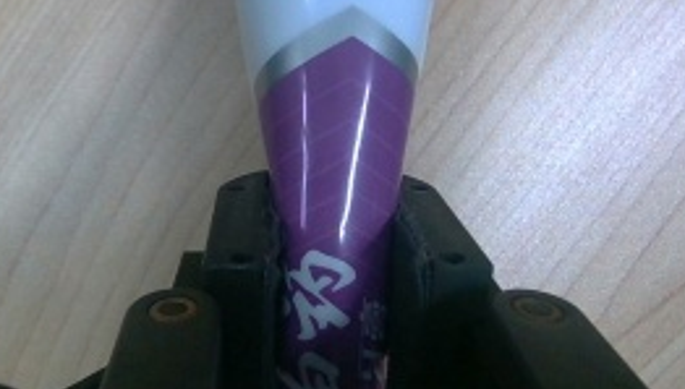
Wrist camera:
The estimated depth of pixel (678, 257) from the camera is 134mm.
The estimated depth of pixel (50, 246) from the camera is 129mm.
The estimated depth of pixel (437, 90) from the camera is 130mm.
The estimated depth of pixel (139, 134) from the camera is 128mm.
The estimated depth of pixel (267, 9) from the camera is 76mm.
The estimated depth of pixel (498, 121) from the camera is 131mm.
